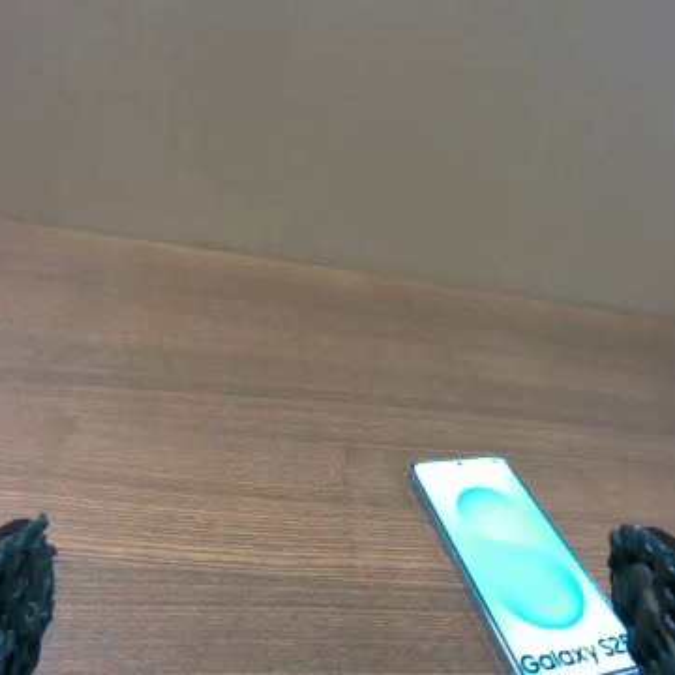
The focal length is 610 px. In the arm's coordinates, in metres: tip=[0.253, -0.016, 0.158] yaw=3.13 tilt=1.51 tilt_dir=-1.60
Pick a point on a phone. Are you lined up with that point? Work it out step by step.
Phone: at (554, 625)
Spot straight below the gripper: below the picture
Offset right in the picture ≈ 0.138 m
Offset up in the picture ≈ 0.120 m
Picture right, in the arm's axes = (cos(yaw), sin(yaw)) = (cos(3.13), sin(3.13)) = (-1.000, 0.012)
Picture up, in the arm's axes = (-sin(yaw), cos(yaw)) = (-0.012, -1.000)
Move = offset right × picture right + offset up × picture up = 0.138 × (-1.000, 0.012) + 0.120 × (-0.012, -1.000) = (-0.139, -0.118) m
Target = tip + move = (0.253, -0.016) + (-0.139, -0.118) = (0.114, -0.134) m
Length of the move = √((-0.139)² + (-0.118)²) = 0.182 m
Lined up (within 0.02 m)? 0.182 ≥ 0.02, so no
